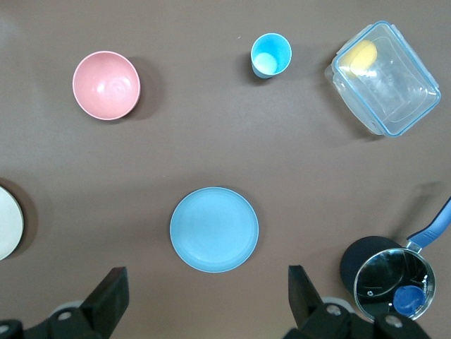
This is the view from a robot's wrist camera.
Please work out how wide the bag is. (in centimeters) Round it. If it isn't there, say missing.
missing
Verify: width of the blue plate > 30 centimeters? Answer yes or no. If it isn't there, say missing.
No.
